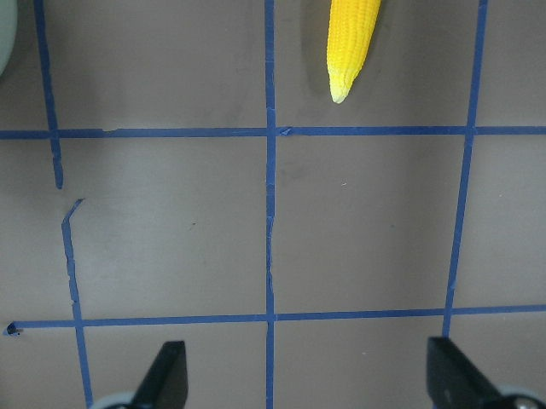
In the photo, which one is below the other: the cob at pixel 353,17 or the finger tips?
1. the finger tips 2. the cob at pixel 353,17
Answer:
1
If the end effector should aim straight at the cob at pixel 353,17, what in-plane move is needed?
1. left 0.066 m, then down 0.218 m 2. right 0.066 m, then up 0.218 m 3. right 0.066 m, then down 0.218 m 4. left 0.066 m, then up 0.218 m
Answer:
2
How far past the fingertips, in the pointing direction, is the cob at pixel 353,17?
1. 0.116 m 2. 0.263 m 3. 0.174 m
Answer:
2
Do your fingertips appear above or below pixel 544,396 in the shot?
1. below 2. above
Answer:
2
